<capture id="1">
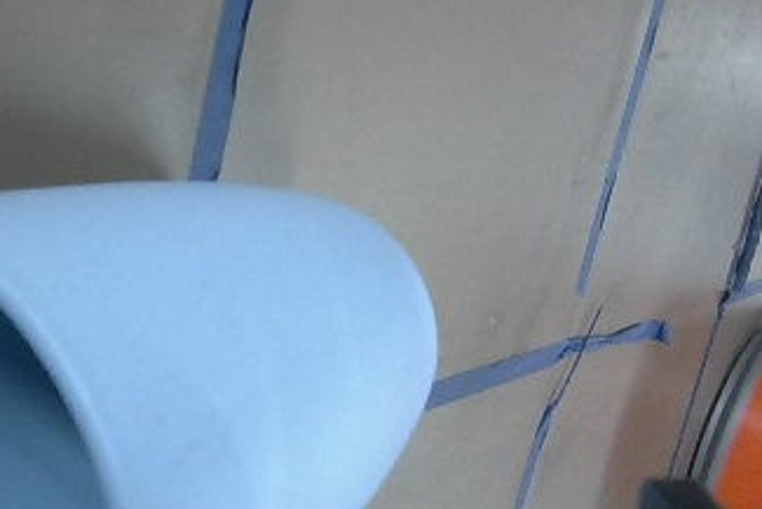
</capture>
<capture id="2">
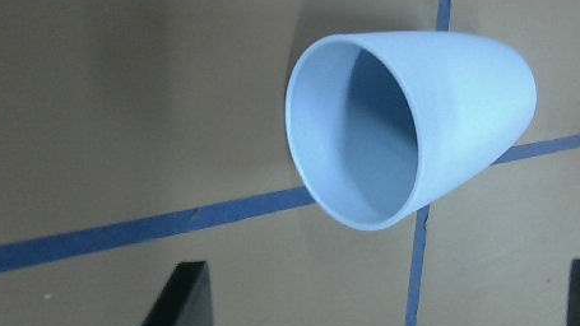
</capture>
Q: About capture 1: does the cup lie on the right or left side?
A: left
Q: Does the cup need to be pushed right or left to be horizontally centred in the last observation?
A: left
